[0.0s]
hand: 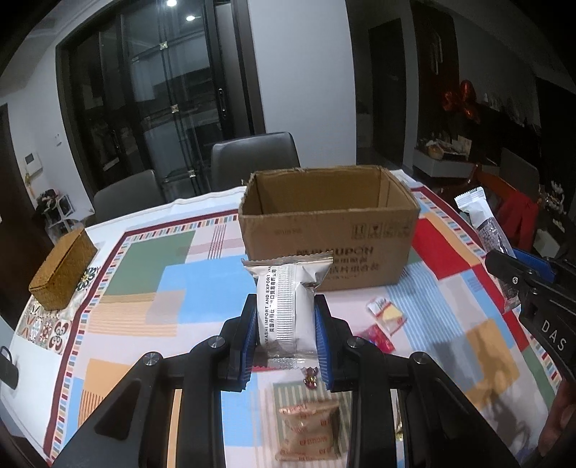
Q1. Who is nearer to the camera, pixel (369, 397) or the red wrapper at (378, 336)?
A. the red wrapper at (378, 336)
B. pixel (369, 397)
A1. B. pixel (369, 397)

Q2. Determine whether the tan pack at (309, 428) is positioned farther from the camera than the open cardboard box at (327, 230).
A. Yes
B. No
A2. B. No

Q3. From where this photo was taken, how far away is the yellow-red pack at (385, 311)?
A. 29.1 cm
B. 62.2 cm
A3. A. 29.1 cm

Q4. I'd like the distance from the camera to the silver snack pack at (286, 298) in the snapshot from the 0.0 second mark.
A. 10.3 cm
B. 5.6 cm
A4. A. 10.3 cm

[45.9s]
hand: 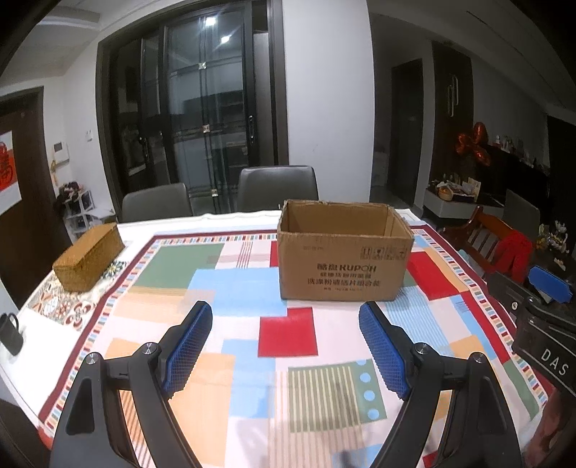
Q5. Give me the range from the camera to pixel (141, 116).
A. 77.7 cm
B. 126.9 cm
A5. B. 126.9 cm

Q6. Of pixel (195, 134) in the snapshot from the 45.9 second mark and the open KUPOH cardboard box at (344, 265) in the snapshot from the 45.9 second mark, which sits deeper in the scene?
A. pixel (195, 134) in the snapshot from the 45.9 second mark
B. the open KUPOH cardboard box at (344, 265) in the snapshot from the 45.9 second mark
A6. A. pixel (195, 134) in the snapshot from the 45.9 second mark

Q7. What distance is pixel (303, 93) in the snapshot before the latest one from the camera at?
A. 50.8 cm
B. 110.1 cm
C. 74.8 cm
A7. B. 110.1 cm

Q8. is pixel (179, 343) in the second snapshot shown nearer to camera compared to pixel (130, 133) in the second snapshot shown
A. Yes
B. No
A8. A. Yes

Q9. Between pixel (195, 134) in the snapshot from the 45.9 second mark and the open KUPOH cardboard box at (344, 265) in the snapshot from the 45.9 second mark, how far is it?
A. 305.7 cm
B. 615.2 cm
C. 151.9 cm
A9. C. 151.9 cm

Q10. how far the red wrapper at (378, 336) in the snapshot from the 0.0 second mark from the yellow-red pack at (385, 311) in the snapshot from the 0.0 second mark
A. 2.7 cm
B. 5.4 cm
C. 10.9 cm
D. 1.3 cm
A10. B. 5.4 cm

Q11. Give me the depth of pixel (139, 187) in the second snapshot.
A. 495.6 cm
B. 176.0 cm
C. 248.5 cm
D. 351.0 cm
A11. B. 176.0 cm

